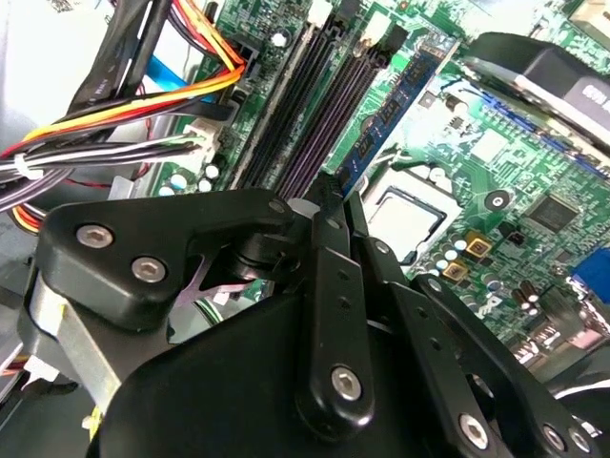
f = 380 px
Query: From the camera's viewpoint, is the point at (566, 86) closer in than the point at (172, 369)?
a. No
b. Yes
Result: a. No
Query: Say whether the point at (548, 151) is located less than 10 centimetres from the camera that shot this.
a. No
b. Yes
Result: a. No
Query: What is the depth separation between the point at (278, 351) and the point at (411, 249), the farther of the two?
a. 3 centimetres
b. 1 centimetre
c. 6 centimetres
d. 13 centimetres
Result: d. 13 centimetres
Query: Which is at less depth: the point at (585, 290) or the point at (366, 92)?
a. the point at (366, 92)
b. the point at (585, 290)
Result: a. the point at (366, 92)
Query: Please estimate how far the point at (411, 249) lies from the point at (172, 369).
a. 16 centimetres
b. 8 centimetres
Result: a. 16 centimetres
